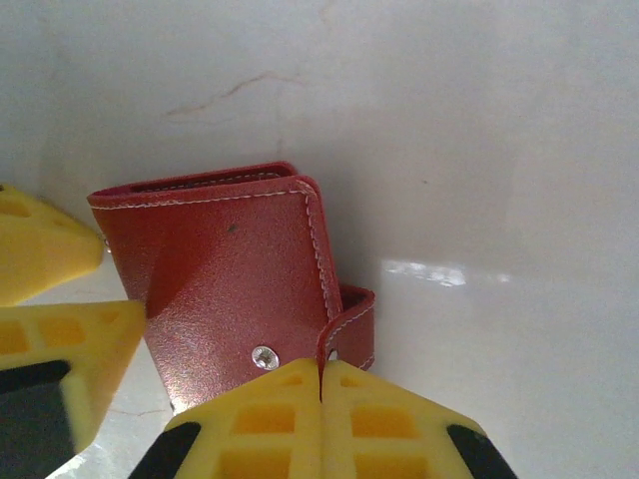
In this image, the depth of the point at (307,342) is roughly 11.0 cm.
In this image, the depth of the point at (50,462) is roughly 10.2 cm.
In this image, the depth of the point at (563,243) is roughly 10.6 cm.
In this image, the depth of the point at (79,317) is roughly 10.7 cm.
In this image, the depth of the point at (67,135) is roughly 13.1 cm.
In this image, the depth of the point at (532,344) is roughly 12.1 cm.
